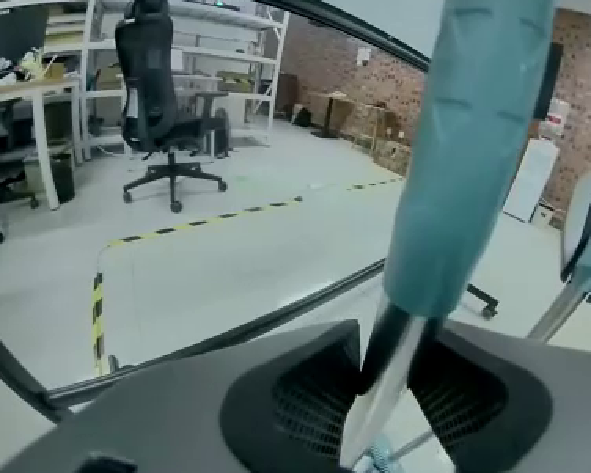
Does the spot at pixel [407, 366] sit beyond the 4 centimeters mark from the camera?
Yes
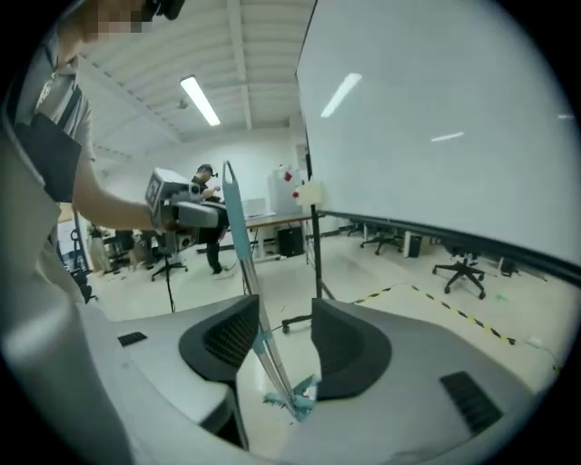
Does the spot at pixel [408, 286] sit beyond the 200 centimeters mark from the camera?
No
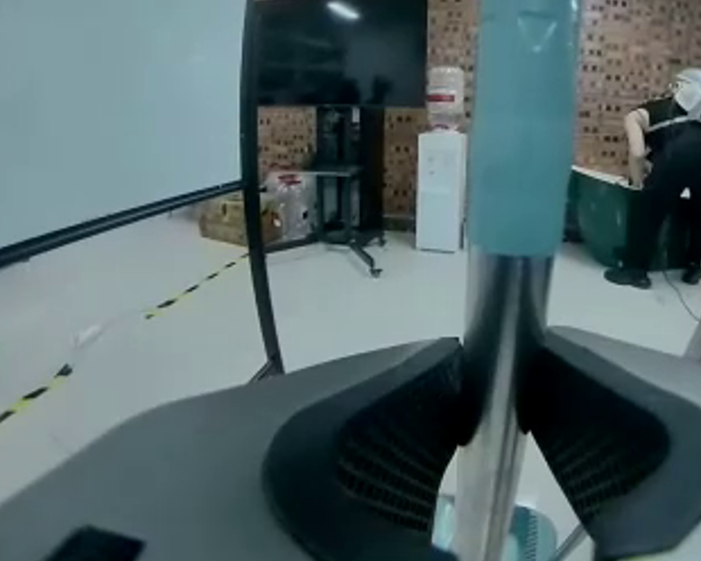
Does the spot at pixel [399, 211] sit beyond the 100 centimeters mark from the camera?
Yes
